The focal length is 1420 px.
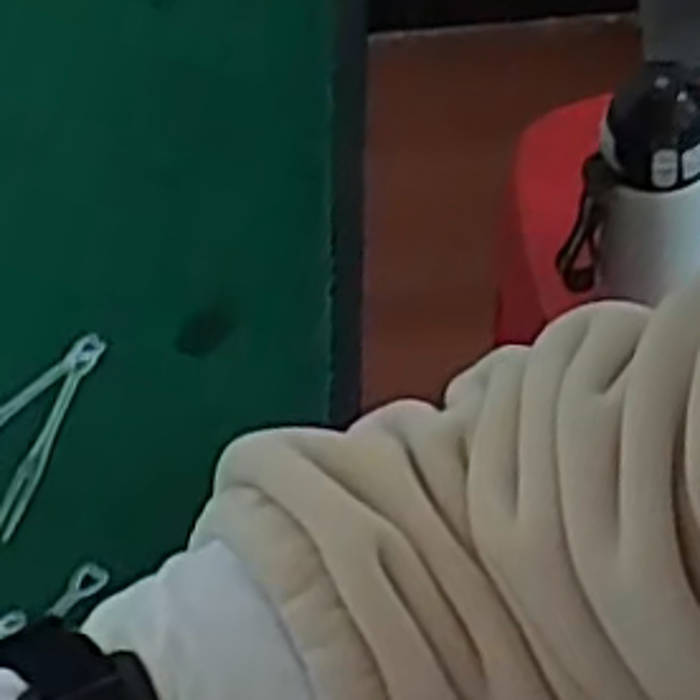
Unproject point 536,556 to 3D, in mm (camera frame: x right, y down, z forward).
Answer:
(50, 56, 380)

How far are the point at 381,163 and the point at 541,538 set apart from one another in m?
1.323

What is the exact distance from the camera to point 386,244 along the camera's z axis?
1.683 meters

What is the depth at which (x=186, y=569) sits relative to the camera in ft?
1.406

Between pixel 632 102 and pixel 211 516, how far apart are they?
0.465 m

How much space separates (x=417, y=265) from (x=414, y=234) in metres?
0.038

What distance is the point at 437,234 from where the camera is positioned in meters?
1.691

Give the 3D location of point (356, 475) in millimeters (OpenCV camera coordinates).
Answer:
(2, 37, 419)

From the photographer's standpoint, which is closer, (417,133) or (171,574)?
(171,574)

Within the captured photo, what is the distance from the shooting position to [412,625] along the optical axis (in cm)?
39.7

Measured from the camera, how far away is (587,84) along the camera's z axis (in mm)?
1753

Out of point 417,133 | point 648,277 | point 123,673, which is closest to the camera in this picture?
point 123,673

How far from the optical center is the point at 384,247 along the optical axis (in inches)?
66.30

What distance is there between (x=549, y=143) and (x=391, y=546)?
0.628 m

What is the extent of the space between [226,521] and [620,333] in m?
0.131

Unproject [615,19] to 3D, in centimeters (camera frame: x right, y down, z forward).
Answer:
(32.2, -40.1, 172.6)

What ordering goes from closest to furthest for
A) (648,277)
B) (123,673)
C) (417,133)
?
(123,673)
(648,277)
(417,133)

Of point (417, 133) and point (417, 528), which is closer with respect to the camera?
point (417, 528)

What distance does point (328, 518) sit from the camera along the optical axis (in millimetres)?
406

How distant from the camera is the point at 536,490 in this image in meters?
0.379

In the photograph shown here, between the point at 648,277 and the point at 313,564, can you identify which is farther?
the point at 648,277

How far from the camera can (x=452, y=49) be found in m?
1.746

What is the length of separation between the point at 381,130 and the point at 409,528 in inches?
51.51
